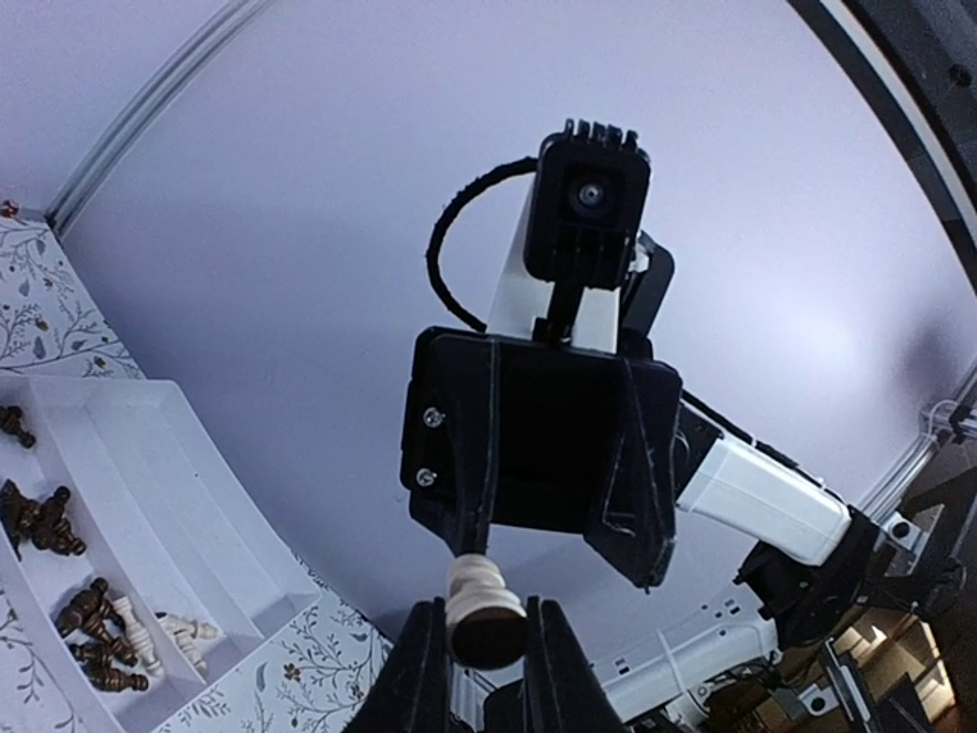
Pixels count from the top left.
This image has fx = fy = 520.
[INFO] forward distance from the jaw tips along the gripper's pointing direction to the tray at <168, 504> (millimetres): 234
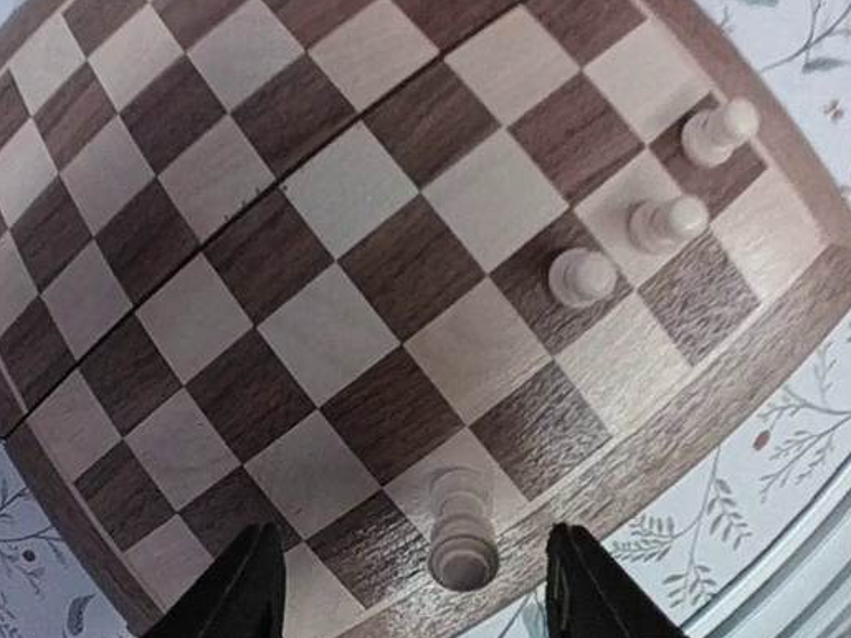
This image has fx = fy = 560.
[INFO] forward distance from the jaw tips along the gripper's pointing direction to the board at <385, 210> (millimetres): 87
